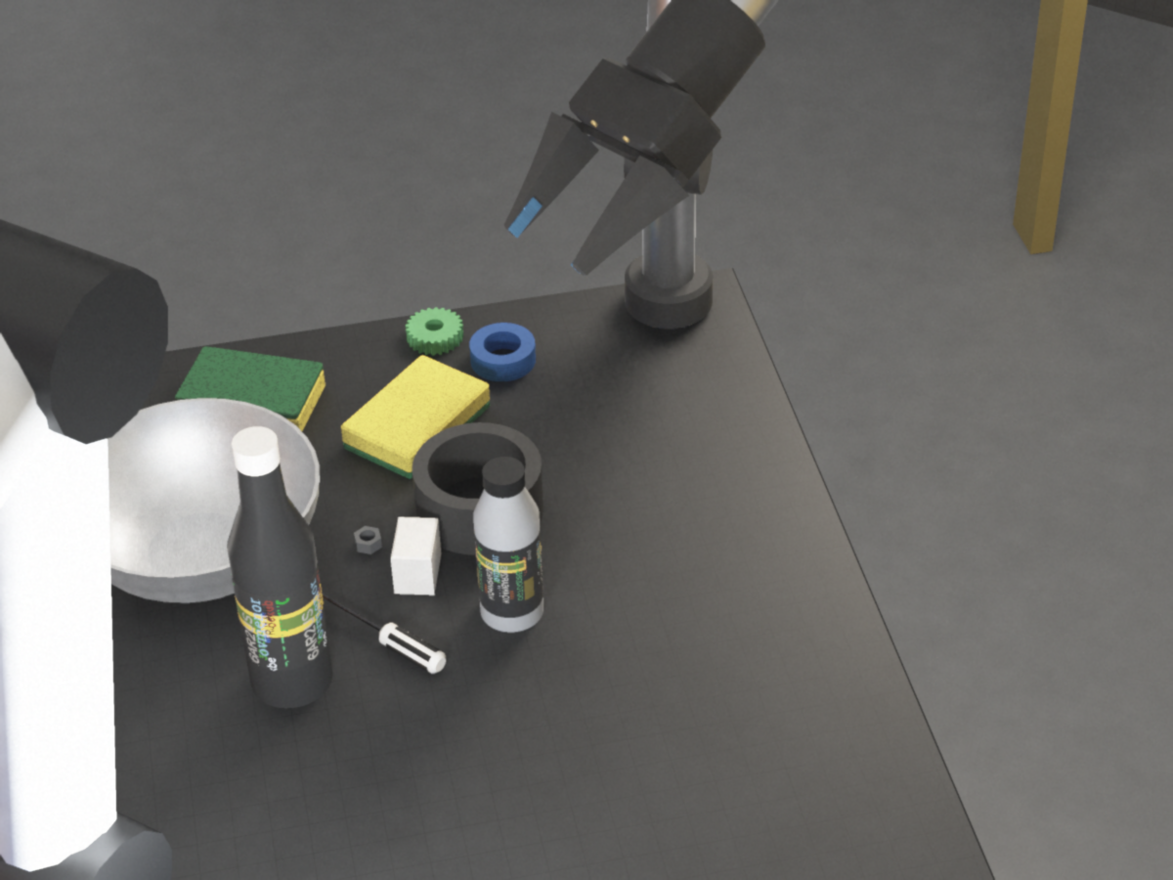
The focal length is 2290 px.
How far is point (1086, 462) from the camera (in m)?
3.21
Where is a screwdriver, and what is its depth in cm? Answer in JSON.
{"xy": [403, 642], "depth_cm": 167.7}
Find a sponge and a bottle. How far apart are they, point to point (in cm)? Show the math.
Sponge: at (413, 414), depth: about 185.6 cm
Bottle: at (508, 549), depth: about 164.9 cm
Offset in the image plane: about 13.0 cm
Depth offset = 185.6 - 164.9 = 20.7 cm
Straight-line distance = sqrt(offset in the image plane^2 + depth offset^2) = sqrt(13.0^2 + 20.7^2) = 24.4 cm
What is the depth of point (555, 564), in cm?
175.9
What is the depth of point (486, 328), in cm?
194.6
